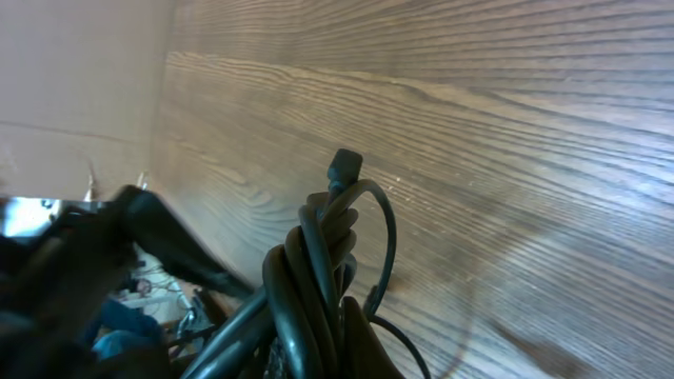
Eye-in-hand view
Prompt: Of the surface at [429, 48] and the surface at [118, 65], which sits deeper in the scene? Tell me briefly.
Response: The surface at [118, 65] is farther.

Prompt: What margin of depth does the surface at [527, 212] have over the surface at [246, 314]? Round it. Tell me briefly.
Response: Approximately 14 cm.

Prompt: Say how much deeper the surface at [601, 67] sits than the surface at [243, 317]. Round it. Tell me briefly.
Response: It's 11 cm farther away.

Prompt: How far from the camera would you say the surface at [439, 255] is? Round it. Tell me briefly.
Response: The surface at [439, 255] sits about 26 cm away.

